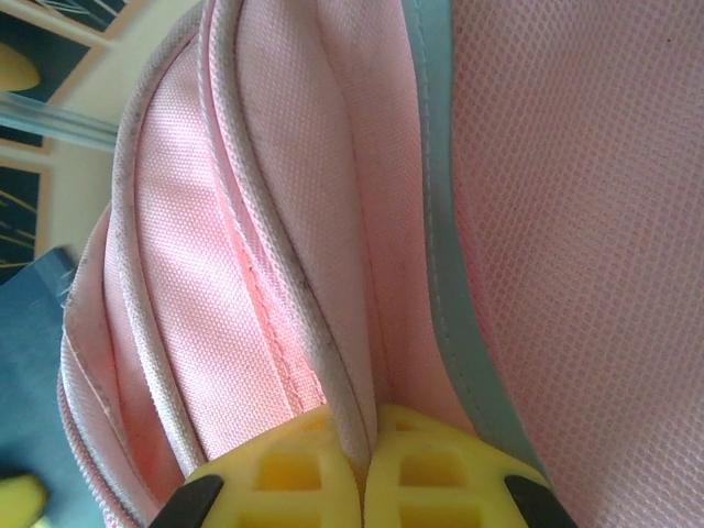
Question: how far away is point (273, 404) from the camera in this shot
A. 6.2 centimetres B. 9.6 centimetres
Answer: B. 9.6 centimetres

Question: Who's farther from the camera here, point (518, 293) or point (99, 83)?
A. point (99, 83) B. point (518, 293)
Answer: A. point (99, 83)

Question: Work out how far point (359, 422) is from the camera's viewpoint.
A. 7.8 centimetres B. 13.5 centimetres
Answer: A. 7.8 centimetres

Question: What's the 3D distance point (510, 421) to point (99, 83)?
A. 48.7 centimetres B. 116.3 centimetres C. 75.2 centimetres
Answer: C. 75.2 centimetres

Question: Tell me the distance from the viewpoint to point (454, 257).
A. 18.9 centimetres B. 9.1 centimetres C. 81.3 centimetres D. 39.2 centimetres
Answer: B. 9.1 centimetres

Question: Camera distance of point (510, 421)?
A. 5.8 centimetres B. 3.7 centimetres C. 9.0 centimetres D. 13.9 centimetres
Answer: C. 9.0 centimetres

